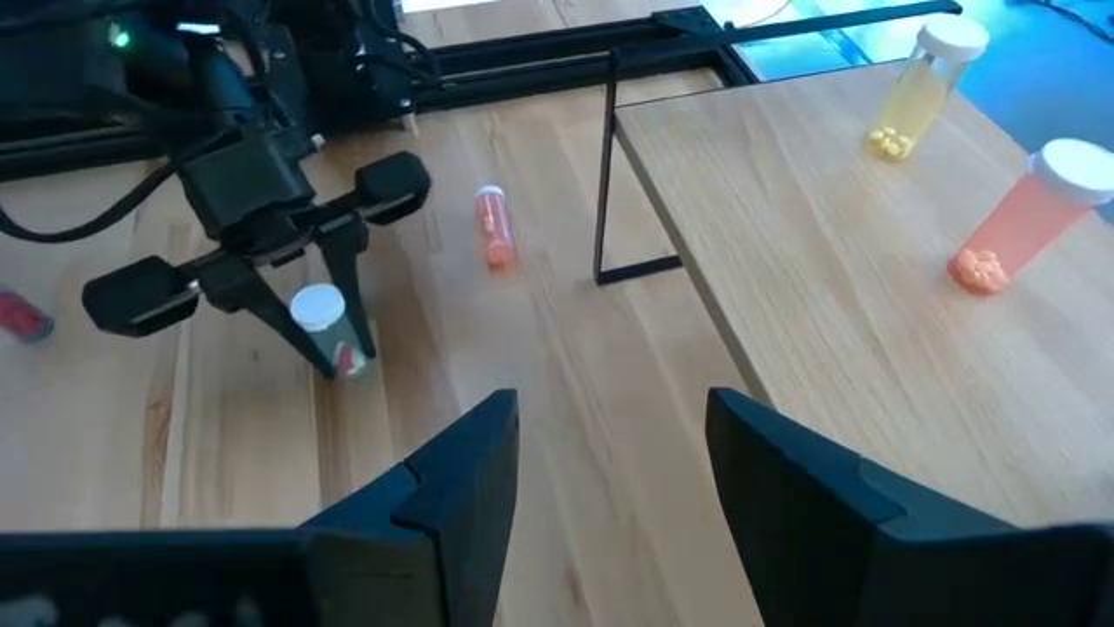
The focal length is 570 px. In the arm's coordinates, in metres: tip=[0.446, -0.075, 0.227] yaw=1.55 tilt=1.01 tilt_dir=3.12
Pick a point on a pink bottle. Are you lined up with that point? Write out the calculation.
Pink bottle: at (1066, 185)
Going straight down, the gripper lands at: (585, 618)
Gap right in the picture ≈ 0.157 m
Gap up in the picture ≈ 0.098 m
Picture right, in the arm's axes = (cos(yaw), sin(yaw)) = (cos(1.55), sin(1.55)) = (0.021, 1.000)
Picture up, in the arm's axes = (-sin(yaw), cos(yaw)) = (-1.000, 0.021)
Move = gap right × picture right + gap up × picture up = 0.157 × (0.021, 1.000) + 0.098 × (-1.000, 0.021) = (-0.095, 0.159) m
Target = tip + move = (0.446, -0.075) + (-0.095, 0.159) = (0.351, 0.084) m
Length of the move = √((-0.095)² + 0.159²) = 0.185 m
Lined up (within 0.02 m)? 0.185 ≥ 0.02, so no
